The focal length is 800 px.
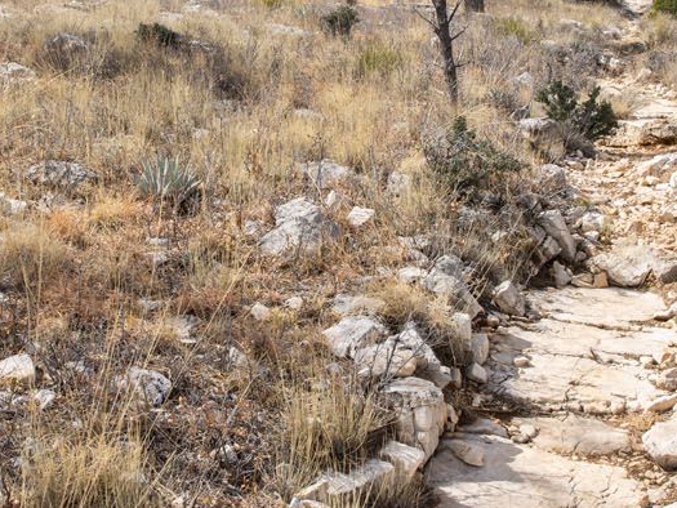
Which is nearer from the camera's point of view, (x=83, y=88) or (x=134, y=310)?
(x=134, y=310)

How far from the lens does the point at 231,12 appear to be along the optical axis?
13.9m

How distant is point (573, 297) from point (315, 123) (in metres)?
2.94

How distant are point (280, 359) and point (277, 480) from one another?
776mm

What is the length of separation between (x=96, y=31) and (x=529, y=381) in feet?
24.5

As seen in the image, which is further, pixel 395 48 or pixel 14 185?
pixel 395 48

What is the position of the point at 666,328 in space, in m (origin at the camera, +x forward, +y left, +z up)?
(5.30, -2.09, -0.46)

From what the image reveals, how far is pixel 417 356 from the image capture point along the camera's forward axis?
13.7 feet

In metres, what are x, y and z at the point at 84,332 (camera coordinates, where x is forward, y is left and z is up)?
(3.87, 1.23, -0.37)

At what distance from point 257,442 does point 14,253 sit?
5.82ft

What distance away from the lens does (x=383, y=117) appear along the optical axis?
25.7 ft

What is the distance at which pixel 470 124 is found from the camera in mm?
8173

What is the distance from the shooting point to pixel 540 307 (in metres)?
5.61

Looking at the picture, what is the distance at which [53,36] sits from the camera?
9260 mm

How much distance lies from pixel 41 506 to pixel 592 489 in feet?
7.88

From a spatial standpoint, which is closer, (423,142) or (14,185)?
(14,185)

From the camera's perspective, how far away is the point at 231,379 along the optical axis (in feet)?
12.2

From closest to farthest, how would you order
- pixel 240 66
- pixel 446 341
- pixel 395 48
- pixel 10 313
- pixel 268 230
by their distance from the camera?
pixel 10 313, pixel 446 341, pixel 268 230, pixel 240 66, pixel 395 48

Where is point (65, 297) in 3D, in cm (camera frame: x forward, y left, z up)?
(405, 139, -21)

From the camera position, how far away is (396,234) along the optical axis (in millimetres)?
5545

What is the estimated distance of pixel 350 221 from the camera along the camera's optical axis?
18.4 ft

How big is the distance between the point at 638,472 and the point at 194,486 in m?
2.11

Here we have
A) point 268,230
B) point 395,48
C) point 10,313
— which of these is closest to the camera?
point 10,313
